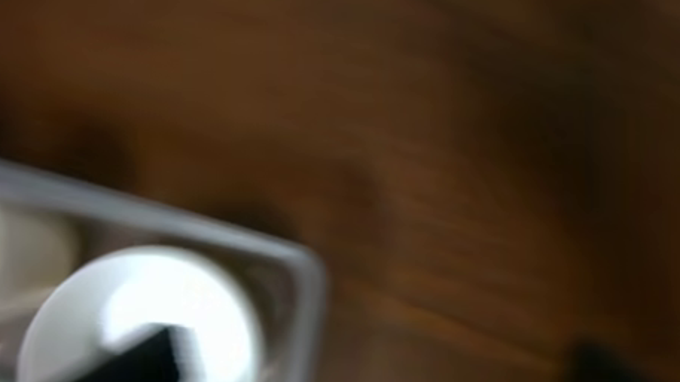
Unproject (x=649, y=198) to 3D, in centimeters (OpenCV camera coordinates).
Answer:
(22.0, 0.5, 32.9)

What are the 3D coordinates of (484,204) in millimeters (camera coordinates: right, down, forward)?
(100, 9, 330)

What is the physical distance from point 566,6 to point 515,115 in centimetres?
9.4

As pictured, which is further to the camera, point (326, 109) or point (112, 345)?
point (326, 109)

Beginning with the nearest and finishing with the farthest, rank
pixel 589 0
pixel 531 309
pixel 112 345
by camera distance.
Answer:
pixel 112 345
pixel 531 309
pixel 589 0

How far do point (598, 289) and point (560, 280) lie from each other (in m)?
0.028

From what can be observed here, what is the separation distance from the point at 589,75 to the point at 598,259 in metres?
0.133

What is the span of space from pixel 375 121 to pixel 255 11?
118 millimetres

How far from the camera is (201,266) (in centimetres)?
26.0

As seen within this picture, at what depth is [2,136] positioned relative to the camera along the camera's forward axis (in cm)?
34.0

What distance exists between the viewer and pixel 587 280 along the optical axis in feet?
1.056

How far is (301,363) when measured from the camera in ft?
1.042

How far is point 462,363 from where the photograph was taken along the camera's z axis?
1.037 ft

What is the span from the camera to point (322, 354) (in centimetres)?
31.8

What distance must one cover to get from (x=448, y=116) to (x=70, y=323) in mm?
261

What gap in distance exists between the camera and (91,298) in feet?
0.854

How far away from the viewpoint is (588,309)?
0.319 metres

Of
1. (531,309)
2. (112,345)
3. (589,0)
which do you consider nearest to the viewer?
(112,345)

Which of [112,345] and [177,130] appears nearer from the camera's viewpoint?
[112,345]

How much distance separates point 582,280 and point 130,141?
0.325m

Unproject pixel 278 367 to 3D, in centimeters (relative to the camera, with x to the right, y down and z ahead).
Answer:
(-3.9, 11.6, 31.8)

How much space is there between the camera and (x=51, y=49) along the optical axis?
0.348 metres

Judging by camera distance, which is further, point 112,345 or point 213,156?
point 213,156
